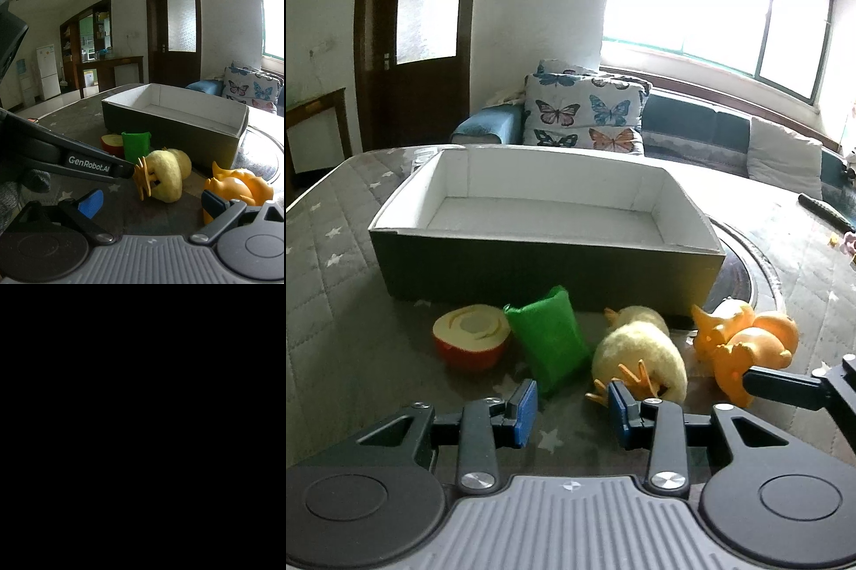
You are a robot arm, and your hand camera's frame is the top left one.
The distance separating the dark round inset at (265, 161) and pixel (33, 254) is roughly 13.9 in.
The distance separating pixel (179, 190) and pixel (23, 77) is roughly 179.9 in.
The distance separating pixel (89, 48) and pixel (167, 23) is roughly 103.7 in.
The distance separating pixel (159, 149) and pixel (147, 174) is roughly 4.7 in.
